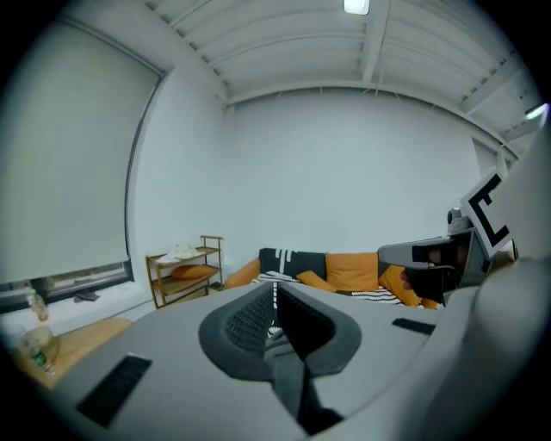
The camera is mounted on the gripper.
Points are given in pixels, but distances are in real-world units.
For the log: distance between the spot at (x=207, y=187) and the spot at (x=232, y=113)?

Straight line: 142.1 centimeters.

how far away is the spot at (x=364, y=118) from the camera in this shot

That's 136.4 centimeters.

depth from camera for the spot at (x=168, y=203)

Roughly 113.8 centimeters from the viewpoint.

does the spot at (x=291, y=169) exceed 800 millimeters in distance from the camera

yes

